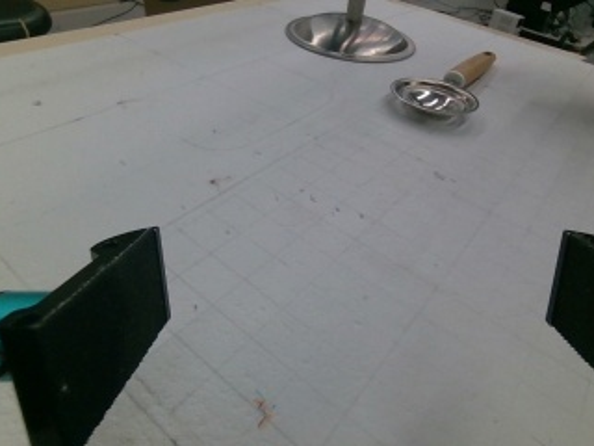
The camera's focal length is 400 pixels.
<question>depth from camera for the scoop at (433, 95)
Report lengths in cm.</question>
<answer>33.7cm</answer>
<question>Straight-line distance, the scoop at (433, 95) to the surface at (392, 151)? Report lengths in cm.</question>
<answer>9.1cm</answer>
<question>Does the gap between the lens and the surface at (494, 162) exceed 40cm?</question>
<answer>Nope</answer>
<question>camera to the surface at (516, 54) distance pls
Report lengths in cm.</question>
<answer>48.3cm</answer>
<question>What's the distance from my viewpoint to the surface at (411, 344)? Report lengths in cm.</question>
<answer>16.9cm</answer>
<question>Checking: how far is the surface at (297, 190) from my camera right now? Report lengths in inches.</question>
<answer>9.5in</answer>
